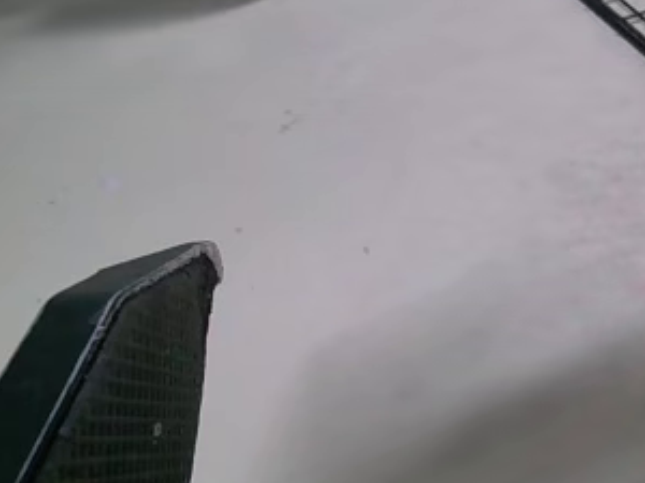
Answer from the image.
sensor-to-point at (x=82, y=67) distance	9.6 inches
the point at (x=484, y=86) z distance from camera	8.1 inches
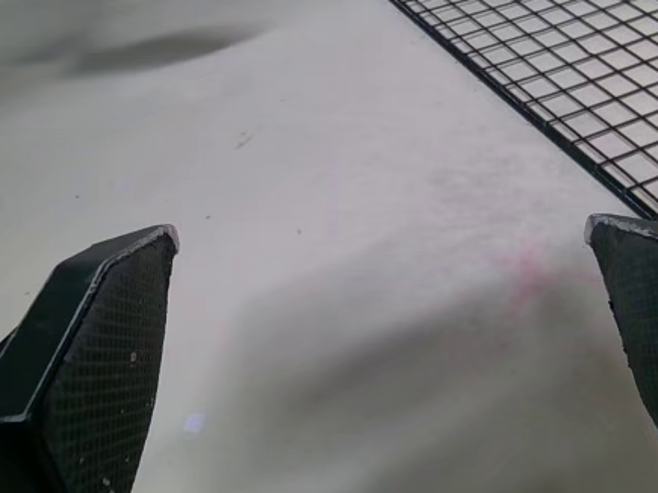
sensor-to-point at (x=369, y=295) distance	6.2 inches
the point at (x=548, y=89) z distance from camera	8.2 inches
